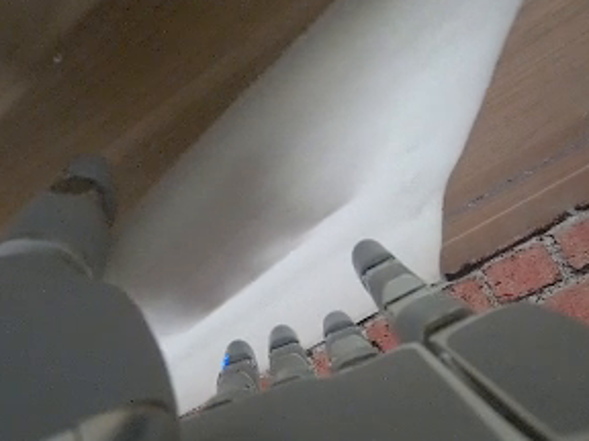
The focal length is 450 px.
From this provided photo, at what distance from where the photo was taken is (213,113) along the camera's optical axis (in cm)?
20.8

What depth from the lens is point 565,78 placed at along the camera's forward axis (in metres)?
0.359

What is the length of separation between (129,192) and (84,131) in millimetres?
49

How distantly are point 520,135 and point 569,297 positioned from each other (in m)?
0.398

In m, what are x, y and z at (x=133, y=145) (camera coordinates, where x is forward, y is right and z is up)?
(0.198, -0.073, 0.031)

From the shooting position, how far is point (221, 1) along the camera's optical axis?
0.166 metres

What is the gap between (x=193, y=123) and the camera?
8.07 inches

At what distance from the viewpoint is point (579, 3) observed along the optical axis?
28.7 centimetres

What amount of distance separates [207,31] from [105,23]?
39 mm

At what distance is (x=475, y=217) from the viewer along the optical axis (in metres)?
0.553

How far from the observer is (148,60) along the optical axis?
0.551 feet

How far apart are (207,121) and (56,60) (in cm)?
7.3

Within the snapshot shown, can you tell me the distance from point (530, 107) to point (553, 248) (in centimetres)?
42.9

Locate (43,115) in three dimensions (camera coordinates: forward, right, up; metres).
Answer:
(0.162, -0.095, 0.037)

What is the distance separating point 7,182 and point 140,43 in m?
0.080

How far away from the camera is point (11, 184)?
0.587 ft

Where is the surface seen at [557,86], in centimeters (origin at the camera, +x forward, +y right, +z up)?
(36.3, 17.6, 8.2)

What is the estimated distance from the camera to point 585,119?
1.459ft
